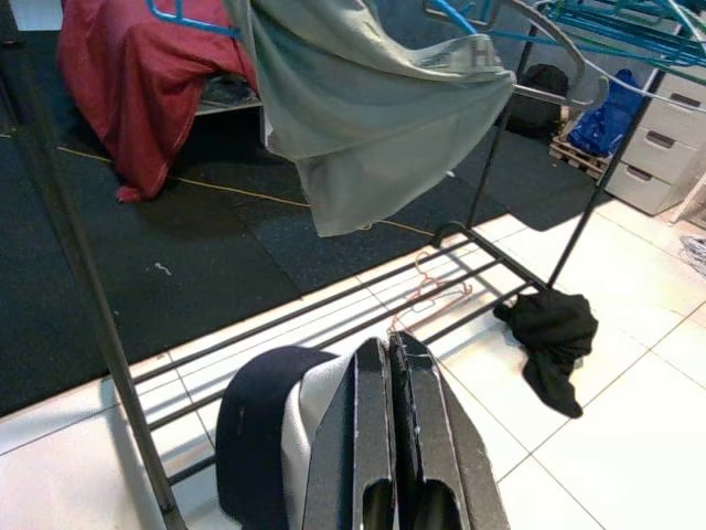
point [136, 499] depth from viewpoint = 31.3 in
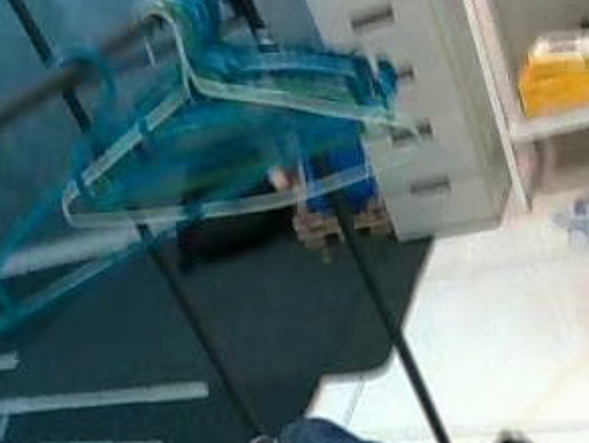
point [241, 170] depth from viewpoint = 33.4 in
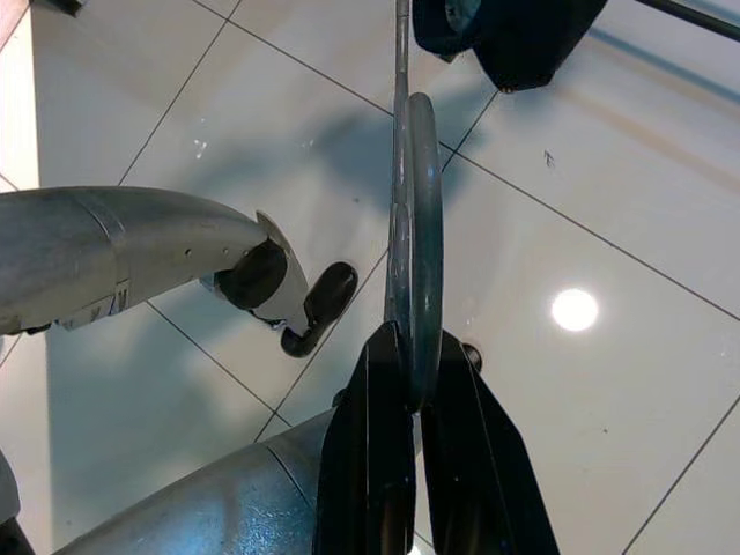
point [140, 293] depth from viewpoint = 13.9 in
